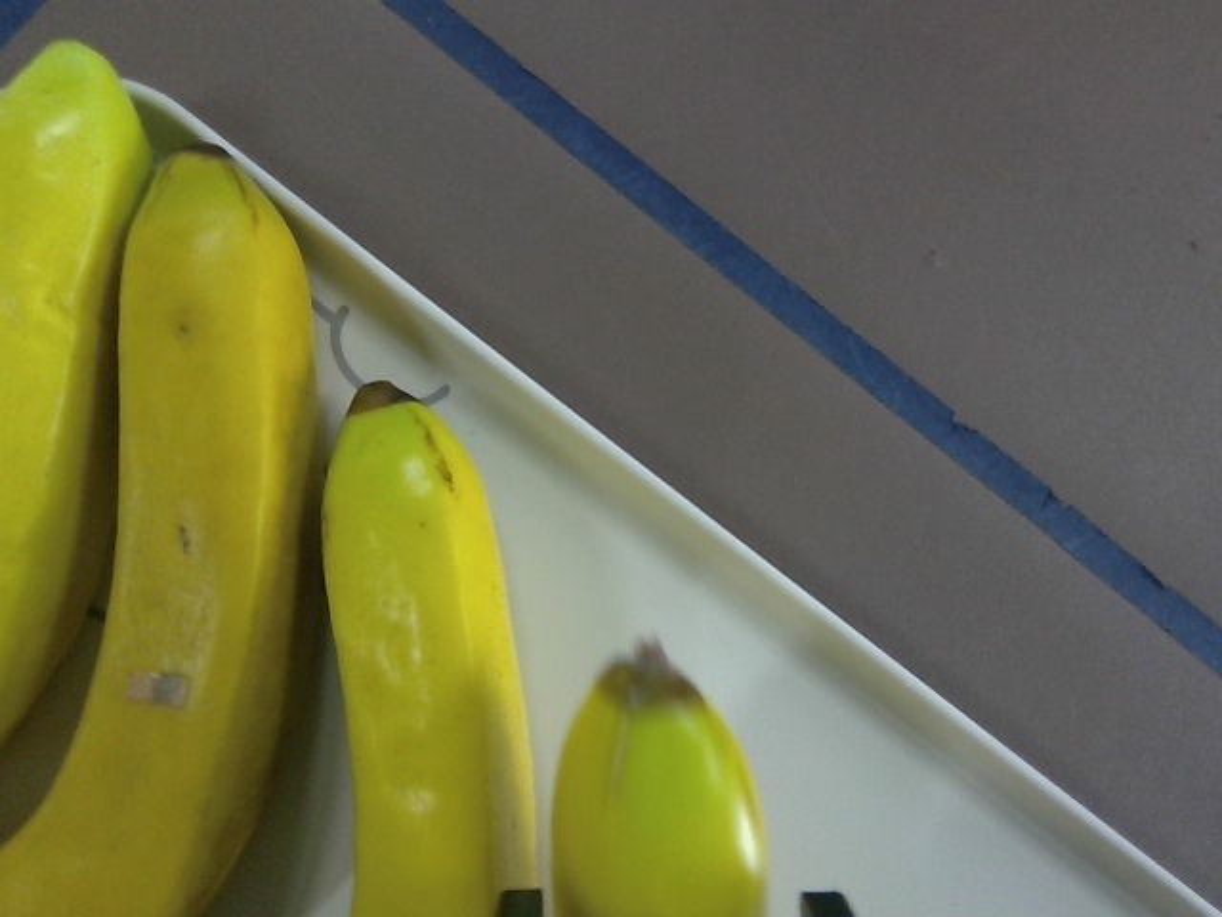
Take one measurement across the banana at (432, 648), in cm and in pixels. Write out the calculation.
True size ≈ 3.5 cm
Edge pixels: (339, 656), (512, 642)
Size in the image = √((512 - 339)² + (656 - 642)²) = 174 px
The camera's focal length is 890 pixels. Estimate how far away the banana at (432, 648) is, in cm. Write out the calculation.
Depth = focal length × true size / size in the image = 890 × 3.5 / 174 = 17.9 cm
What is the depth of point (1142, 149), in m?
0.229
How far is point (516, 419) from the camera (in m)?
0.205
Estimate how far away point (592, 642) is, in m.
0.203
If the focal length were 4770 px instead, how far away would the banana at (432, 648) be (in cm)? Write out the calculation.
Depth = focal length × true size / size in the image = 4770 × 3.5 / 174 = 95.9 cm
